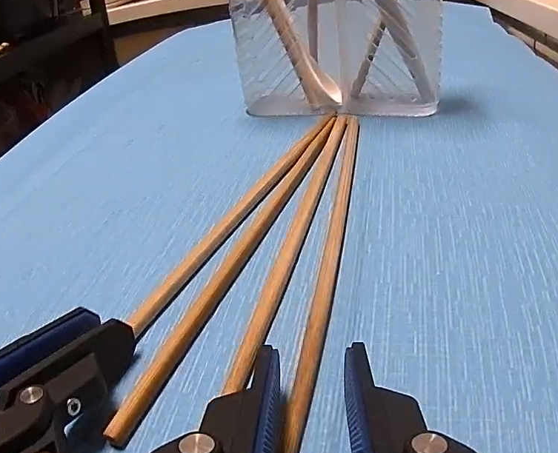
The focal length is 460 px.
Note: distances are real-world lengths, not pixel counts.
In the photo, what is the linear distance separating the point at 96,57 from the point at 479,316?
1085mm

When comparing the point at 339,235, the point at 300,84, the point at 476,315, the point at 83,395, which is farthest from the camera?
the point at 300,84

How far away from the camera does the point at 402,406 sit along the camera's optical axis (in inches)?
3.63

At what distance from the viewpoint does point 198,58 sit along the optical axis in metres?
0.52

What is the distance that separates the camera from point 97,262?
19.9 cm

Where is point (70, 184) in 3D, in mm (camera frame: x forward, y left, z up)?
(276, 137, 28)

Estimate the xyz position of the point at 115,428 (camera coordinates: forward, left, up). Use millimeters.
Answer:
(119, 49, -59)

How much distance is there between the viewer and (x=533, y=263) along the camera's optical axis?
161 millimetres

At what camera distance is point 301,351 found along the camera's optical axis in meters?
0.14

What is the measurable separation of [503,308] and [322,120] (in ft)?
0.63

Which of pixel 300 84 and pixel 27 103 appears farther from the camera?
pixel 27 103

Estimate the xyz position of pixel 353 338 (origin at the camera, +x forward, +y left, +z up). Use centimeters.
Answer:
(14.5, -2.4, -3.7)

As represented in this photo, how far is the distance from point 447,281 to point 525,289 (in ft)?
0.10

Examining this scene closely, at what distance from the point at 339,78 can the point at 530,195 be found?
0.15m

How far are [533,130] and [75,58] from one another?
1.06 metres

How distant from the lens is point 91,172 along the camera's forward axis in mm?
287

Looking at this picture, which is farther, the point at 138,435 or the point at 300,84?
the point at 300,84

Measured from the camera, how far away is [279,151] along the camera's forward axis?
0.27 m

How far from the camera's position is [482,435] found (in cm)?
10.7

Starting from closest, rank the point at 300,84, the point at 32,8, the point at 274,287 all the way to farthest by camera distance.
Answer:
1. the point at 274,287
2. the point at 300,84
3. the point at 32,8

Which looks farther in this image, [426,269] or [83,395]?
[426,269]

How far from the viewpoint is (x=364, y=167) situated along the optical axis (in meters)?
0.24

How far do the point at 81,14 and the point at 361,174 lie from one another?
99.2 cm
